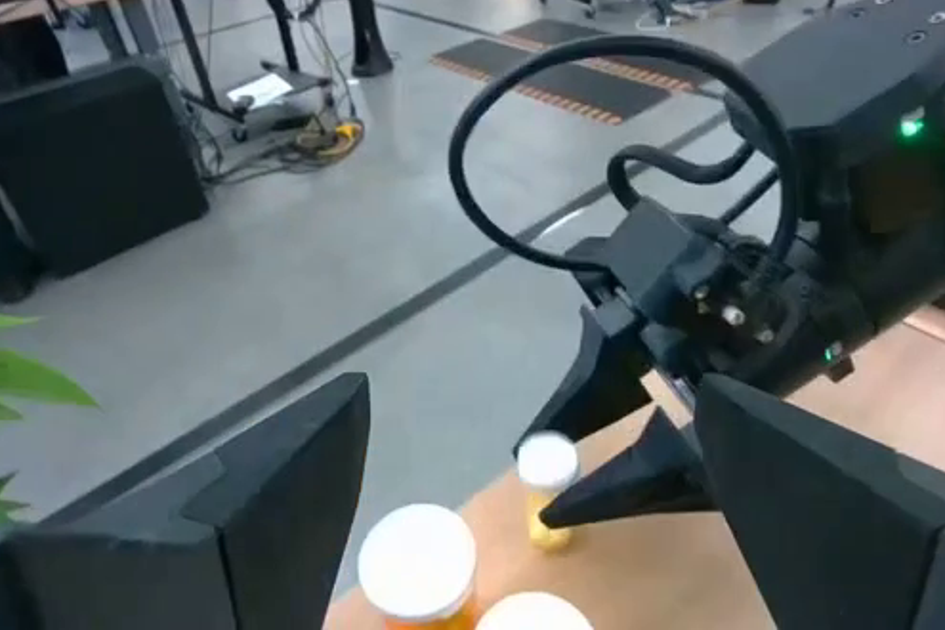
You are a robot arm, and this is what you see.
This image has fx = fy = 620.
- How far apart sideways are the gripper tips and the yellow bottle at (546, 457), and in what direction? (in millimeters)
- Right 19 mm
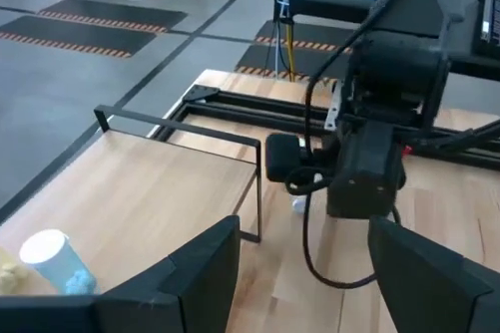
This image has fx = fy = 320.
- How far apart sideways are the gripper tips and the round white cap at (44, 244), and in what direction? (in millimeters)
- Left 163 mm
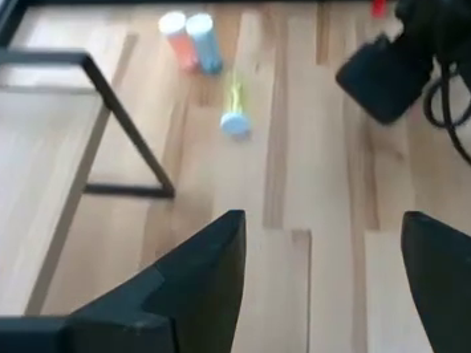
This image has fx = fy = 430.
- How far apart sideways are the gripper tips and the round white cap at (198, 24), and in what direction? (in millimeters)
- Left 95 mm
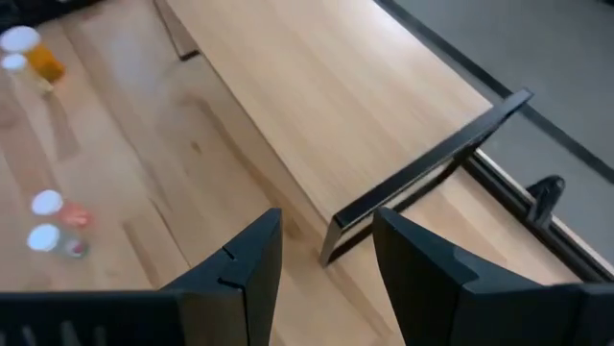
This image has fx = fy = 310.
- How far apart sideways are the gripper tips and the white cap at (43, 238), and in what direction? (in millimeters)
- Left 274 mm
